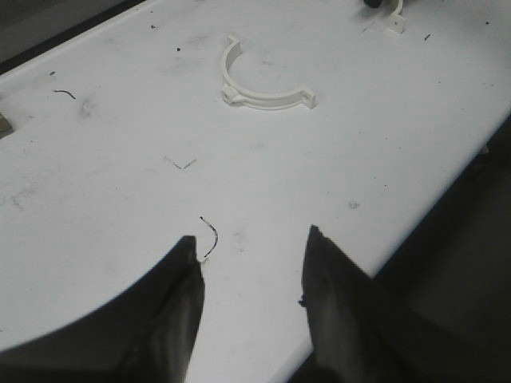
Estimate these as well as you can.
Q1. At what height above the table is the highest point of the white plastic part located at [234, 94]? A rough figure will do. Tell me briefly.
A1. Its top is 0.02 m up.

